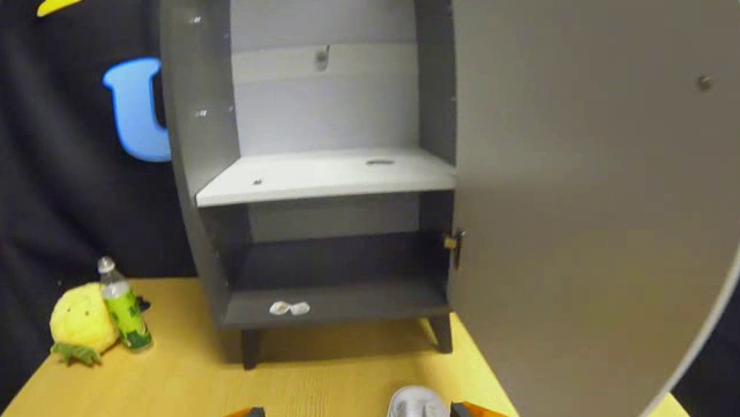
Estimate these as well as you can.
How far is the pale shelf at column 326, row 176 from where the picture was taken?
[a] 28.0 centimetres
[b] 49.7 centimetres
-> [b]
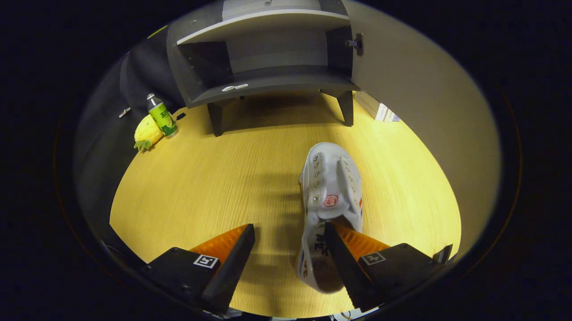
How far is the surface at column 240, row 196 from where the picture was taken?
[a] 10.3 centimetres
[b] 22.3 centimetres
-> [b]
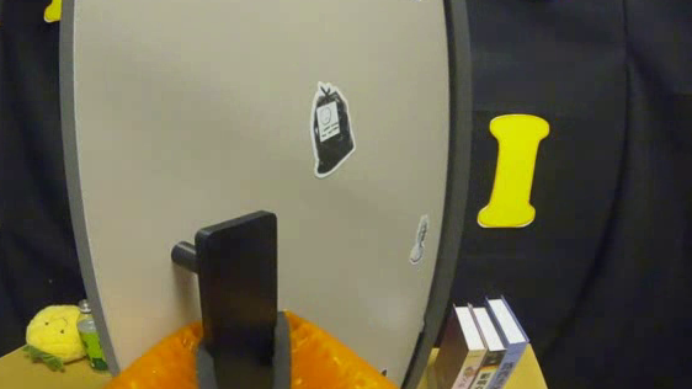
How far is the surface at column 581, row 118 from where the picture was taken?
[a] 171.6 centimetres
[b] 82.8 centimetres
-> [b]
